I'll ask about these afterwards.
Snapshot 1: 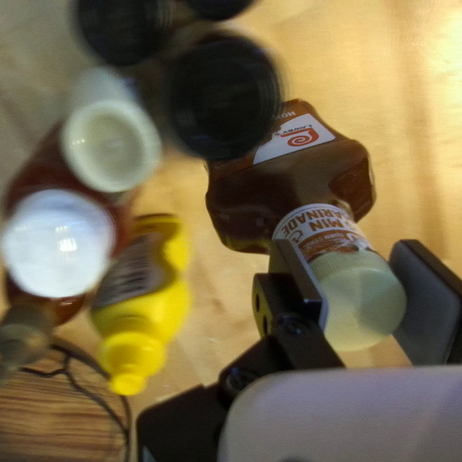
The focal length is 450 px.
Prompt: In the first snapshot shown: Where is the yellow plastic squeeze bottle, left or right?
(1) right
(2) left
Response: 2

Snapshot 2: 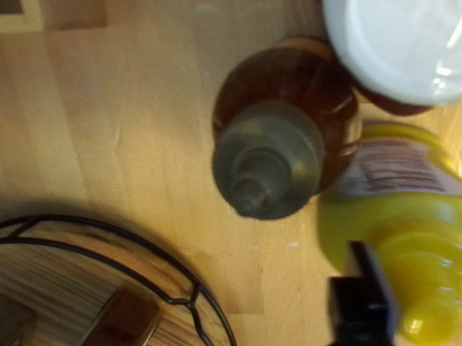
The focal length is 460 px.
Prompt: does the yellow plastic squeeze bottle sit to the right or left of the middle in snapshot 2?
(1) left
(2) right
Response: 2

